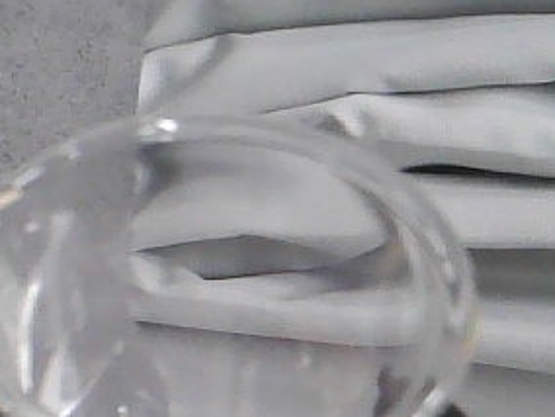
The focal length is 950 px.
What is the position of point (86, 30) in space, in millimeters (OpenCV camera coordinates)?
(-103, -96, 510)

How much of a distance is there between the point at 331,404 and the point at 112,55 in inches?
18.20

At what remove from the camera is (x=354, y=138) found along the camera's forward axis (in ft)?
1.762

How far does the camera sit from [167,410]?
0.356 feet

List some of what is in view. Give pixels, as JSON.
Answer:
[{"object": "beaker", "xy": [213, 412]}]

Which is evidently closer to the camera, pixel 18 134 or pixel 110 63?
pixel 18 134

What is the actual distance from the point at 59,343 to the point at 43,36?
39.3cm

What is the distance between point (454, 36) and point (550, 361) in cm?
18.3

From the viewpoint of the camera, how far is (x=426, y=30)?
0.555 meters

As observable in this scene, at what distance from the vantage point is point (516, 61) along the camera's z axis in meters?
0.523

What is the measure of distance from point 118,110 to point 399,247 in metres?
0.449

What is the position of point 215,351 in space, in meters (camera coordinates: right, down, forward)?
(-0.007, 0.017, 0.116)

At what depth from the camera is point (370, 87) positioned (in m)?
0.541

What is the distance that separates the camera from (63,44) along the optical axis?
0.485m

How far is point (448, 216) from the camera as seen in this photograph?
1.719 ft

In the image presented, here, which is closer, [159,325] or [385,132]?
[159,325]

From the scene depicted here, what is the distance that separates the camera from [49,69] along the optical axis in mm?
473

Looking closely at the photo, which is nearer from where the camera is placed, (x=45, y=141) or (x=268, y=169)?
(x=268, y=169)
